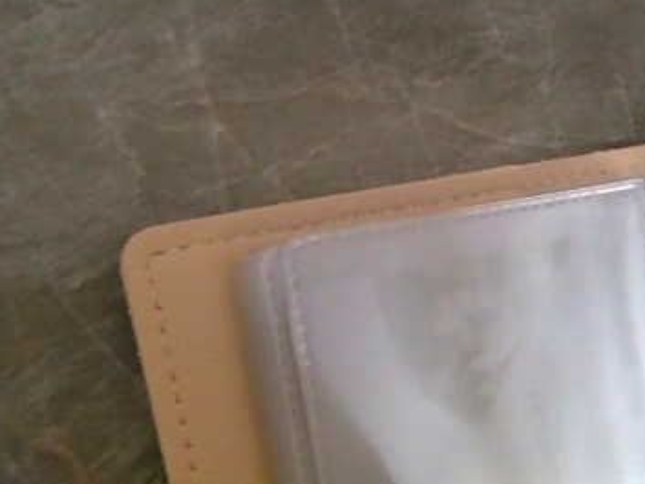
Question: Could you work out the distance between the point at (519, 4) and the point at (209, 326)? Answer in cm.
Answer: about 7.0 centimeters

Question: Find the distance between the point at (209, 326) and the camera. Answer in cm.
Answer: about 8.9 centimeters

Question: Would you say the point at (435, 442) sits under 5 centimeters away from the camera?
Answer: no

